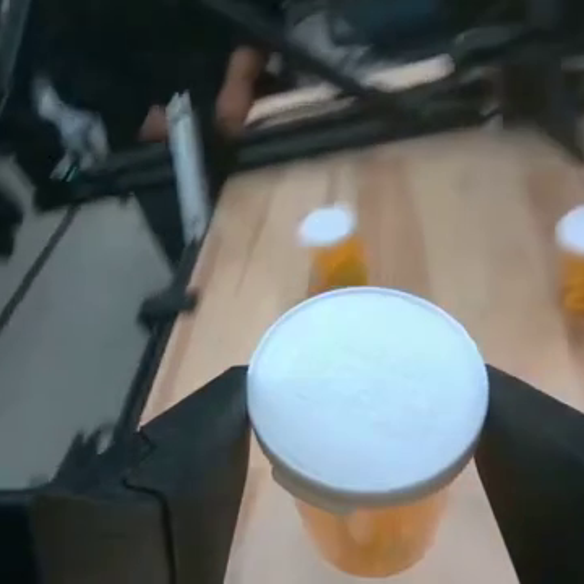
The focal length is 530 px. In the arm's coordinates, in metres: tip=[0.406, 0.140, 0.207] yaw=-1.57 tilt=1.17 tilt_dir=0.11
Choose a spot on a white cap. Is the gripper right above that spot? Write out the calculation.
White cap: at (369, 407)
Spot straight below the gripper: (361, 386)
Error right in the picture ~ 0.003 m
Error up in the picture ~ -0.014 m
Picture right, in the arm's axes = (cos(yaw), sin(yaw)) = (cos(-1.57), sin(-1.57)) = (0.001, -1.000)
Picture up, in the arm's axes = (-sin(yaw), cos(yaw)) = (1.000, 0.001)
Move = error right * picture right + error up * picture up = 0.003 * (0.001, -1.000) + (-0.014) * (1.000, 0.001) = (-0.014, -0.003) m
Goal = tip + move = (0.406, 0.140) + (-0.014, -0.003) = (0.392, 0.137) m
Distance to move = sqrt((-0.014)**2 + (-0.003)**2) = 0.014 m
Lined up (within 0.02 m)? 0.014 < 0.02, so yes
